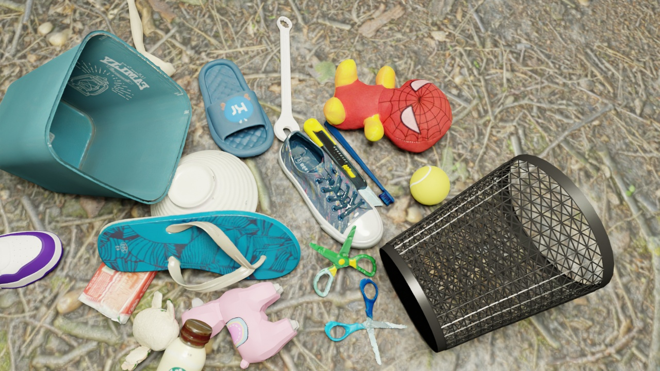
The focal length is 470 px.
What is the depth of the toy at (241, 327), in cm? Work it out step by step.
Edges: (183, 323), (277, 283)
Actual size across the line of sight: about 14.9 cm
Size in the image = sqrt((277 - 183)^2 + (323 - 283)^2) = 102 px
Depth = focal length * actual size / size in the image = 470 * 14.9 / 102 = 68.7 cm
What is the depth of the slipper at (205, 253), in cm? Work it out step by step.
Edges: (97, 244), (299, 244)
Actual size across the line of sight: about 29.3 cm
Size in the image = 299 - 97 = 202 px
Depth = focal length * actual size / size in the image = 470 * 29.3 / 202 = 68.2 cm
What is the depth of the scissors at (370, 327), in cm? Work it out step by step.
Edges: (375, 283), (329, 339)
Actual size across the line of sight: about 11.1 cm
Size in the image = sqrt((375 - 329)^2 + (339 - 283)^2) = 72 px
Depth = focal length * actual size / size in the image = 470 * 11.1 / 72 = 72.5 cm
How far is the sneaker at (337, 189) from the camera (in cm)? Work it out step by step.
Edges: (284, 140), (376, 244)
Actual size across the line of sight: about 22.6 cm
Size in the image = sqrt((376 - 284)^2 + (244 - 140)^2) = 139 px
Depth = focal length * actual size / size in the image = 470 * 22.6 / 139 = 76.4 cm
